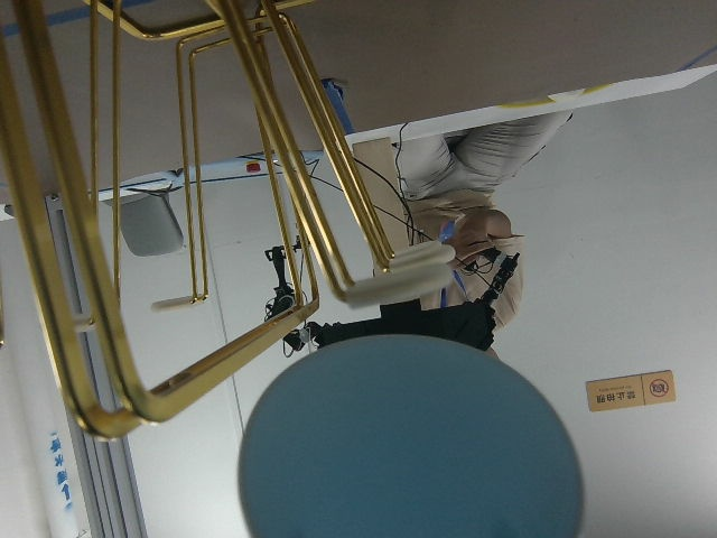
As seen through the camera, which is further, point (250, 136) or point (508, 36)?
point (250, 136)

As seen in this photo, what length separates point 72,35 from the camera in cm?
28.8

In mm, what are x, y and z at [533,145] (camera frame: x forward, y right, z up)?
(1520, 512, 368)

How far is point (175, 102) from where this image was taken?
423mm

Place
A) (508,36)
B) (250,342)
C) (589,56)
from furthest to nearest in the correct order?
(589,56) → (508,36) → (250,342)

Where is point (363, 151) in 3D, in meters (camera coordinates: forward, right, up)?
(1.252, 0.012, 0.287)

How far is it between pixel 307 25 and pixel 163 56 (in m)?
0.10

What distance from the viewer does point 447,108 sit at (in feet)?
1.98

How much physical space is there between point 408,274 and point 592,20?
38.6cm

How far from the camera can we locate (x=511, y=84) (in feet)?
1.80

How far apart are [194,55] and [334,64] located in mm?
115

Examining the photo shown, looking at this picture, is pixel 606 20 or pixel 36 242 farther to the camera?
pixel 606 20

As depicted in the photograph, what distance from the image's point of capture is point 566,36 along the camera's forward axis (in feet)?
1.41

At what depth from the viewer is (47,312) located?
10.8 cm

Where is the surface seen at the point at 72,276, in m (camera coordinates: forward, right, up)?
(0.672, -0.370, -0.007)

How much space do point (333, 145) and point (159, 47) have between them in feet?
0.64

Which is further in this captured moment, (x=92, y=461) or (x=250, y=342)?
(x=92, y=461)

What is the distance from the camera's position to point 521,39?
1.378ft

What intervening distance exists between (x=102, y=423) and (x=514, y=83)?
53.8 cm

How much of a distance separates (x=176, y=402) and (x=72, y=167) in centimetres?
5.6

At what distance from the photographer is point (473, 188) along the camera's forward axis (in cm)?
166.9

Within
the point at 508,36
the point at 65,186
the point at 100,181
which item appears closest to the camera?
the point at 65,186

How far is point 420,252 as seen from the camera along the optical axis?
192 mm
